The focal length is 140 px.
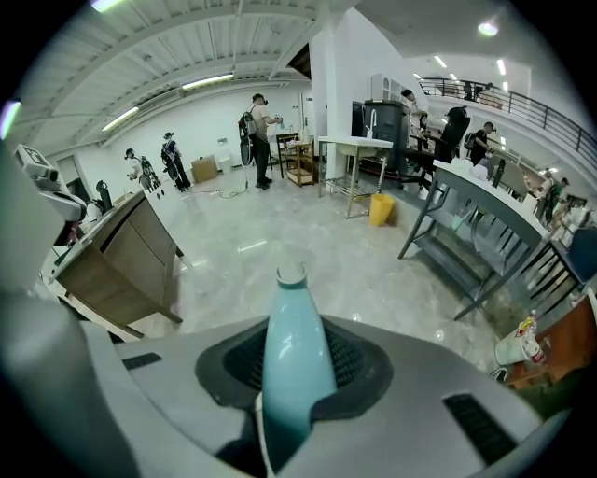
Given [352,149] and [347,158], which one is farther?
[347,158]

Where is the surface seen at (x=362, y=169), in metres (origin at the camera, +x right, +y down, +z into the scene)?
(0.882, -1.048, 1.721)

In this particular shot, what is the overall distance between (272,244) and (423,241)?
1350 mm

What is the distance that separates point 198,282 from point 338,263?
45.25 inches

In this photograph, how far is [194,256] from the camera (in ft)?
4.012

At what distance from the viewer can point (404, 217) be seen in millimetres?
1253

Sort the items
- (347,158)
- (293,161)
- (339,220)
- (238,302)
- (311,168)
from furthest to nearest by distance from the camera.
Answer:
(293,161)
(311,168)
(347,158)
(339,220)
(238,302)

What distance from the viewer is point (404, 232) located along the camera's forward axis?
1285mm

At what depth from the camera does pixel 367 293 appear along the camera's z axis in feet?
2.866

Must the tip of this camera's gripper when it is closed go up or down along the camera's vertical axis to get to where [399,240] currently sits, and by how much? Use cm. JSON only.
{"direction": "up", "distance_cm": 10.0}

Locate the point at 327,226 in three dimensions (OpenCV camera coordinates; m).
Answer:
(0.304, -0.194, 1.438)

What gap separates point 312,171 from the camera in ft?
7.440

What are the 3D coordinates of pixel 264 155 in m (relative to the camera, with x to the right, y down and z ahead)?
(-0.577, -1.515, 2.117)

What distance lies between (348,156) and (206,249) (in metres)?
2.145

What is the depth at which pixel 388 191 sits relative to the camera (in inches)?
53.85

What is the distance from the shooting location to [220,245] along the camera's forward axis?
1.322 metres

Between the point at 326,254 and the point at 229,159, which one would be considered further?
the point at 229,159

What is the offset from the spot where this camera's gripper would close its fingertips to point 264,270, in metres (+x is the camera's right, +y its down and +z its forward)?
(-0.258, 0.143, 0.962)

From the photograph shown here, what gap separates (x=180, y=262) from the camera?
1.169m

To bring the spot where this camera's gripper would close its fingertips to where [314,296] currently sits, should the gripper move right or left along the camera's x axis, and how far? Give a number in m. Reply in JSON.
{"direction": "right", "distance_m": 0.113}

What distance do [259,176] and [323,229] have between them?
1.694 metres

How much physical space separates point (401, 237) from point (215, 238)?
1940mm

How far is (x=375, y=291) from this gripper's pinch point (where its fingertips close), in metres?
0.977

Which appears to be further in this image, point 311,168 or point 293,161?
point 293,161

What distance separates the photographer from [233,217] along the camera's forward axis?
5.585ft

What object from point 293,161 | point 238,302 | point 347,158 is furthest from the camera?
point 293,161

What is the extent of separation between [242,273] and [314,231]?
2.564 ft
